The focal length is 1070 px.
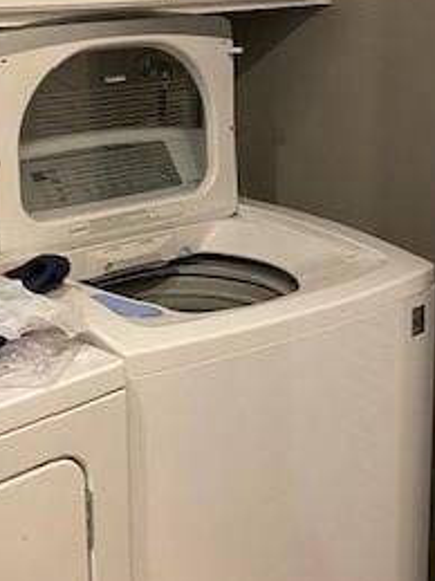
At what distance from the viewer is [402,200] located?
8.00 feet

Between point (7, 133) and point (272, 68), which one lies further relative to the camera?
point (272, 68)

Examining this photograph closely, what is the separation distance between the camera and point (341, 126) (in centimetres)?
251

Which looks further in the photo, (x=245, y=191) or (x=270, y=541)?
(x=245, y=191)

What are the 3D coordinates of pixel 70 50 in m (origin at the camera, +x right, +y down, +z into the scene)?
(-0.27, -0.43, 1.89)

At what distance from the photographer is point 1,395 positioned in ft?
4.74

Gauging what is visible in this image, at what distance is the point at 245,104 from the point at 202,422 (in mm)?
1234

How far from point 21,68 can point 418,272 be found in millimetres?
805

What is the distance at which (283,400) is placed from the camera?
70.7 inches

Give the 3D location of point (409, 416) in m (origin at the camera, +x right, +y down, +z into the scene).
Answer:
(0.35, 0.23, 2.05)

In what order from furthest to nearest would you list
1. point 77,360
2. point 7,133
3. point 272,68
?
point 272,68 > point 7,133 > point 77,360

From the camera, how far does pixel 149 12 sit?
2048 millimetres

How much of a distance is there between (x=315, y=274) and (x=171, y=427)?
1.67 feet

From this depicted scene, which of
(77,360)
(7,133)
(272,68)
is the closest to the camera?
(77,360)

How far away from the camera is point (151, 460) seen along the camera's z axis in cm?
164

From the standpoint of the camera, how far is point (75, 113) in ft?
6.74

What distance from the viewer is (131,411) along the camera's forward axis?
1.61 metres

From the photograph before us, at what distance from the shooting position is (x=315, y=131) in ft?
8.43

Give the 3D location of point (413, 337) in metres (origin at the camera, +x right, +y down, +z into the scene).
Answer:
(0.35, 0.08, 2.00)

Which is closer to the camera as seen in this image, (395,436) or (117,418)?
(117,418)

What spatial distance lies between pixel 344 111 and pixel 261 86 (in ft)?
0.88

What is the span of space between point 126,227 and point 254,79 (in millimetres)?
771

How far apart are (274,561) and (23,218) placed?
73 cm
